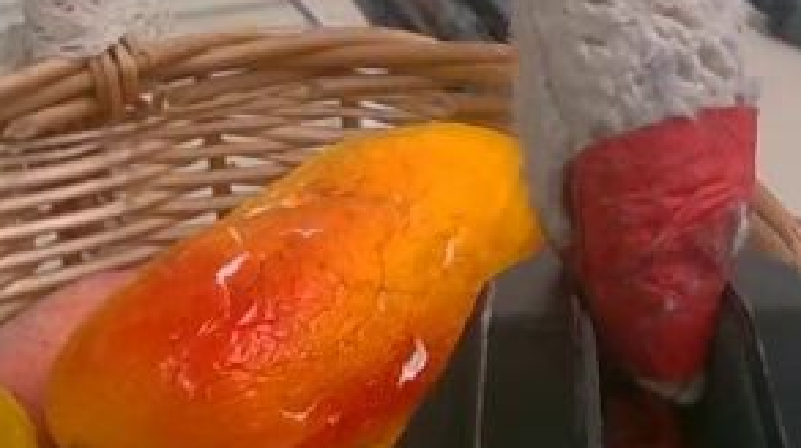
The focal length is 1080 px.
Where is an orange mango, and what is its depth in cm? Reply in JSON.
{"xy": [280, 342], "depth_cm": 17.3}
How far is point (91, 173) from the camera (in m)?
0.251
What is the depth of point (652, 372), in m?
0.078
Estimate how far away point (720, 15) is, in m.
0.079
